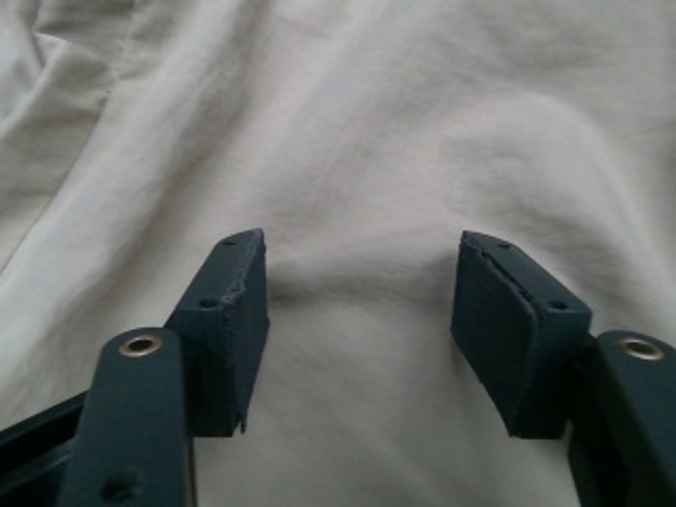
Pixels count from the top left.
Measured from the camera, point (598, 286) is 12.3 cm away.
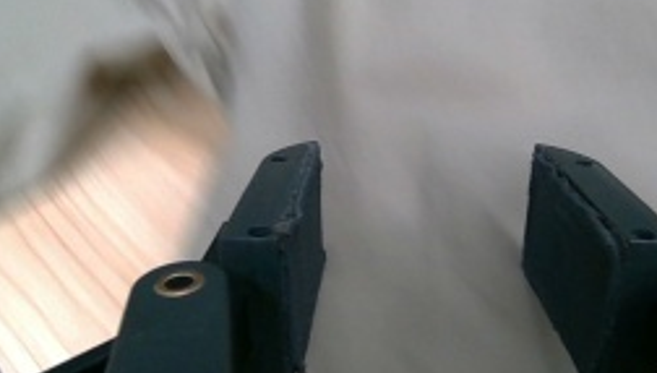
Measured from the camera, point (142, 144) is 17.3 cm away.
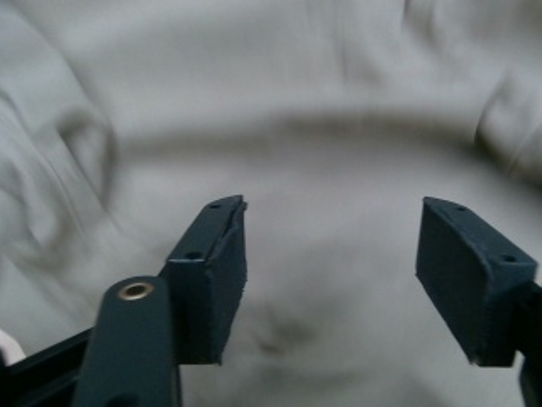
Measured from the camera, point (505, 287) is 6.1 cm away.
